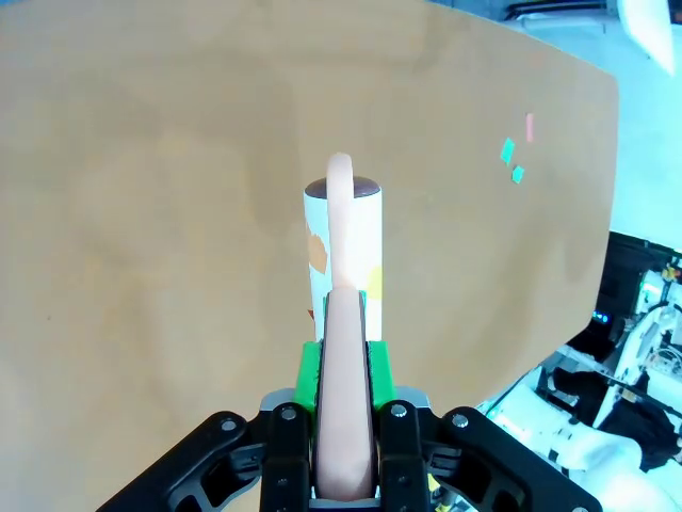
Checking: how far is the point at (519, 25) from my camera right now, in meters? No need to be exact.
Around 1.01 m.
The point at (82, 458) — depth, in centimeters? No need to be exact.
The depth is 28 cm.
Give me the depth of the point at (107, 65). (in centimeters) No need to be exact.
It's about 22 cm away.
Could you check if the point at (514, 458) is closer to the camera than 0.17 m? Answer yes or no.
yes
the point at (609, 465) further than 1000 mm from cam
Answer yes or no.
no
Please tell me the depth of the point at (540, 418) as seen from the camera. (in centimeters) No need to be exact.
Approximately 77 cm.
